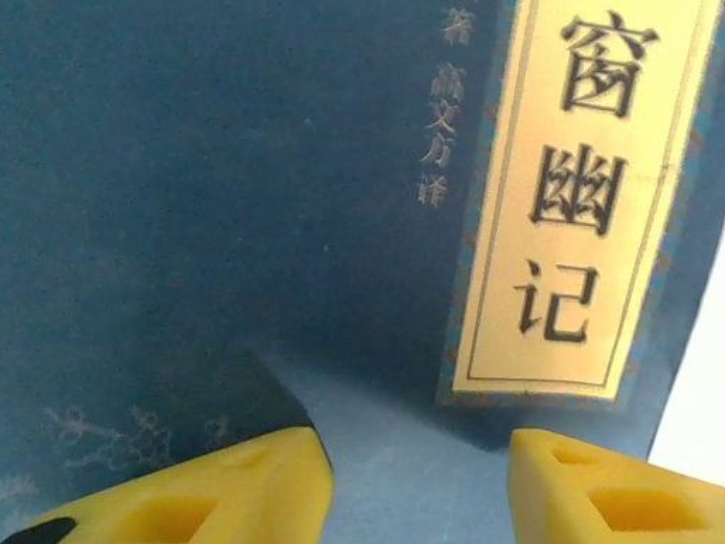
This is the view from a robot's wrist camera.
**Point column 532, row 469 — depth (mm)? No need to be exact. Answer in JSON.**
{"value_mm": 78}

**Tell me the distance from the camera to point column 585, row 349. (Unit: mm) No need to be exact. Answer in JSON.**
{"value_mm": 101}

**What distance separates point column 4, row 454 from the camera (mm)? No need to be exact. Answer in JSON.**
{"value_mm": 87}

**How far away does point column 156, row 202 sit from the point where this was shot (mm)? No need to be exact. Answer in JSON.**
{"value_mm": 81}

**What's the z-distance of point column 294, row 541 from the camera (mm)? No need to be exact. Answer in JSON.**
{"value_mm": 86}

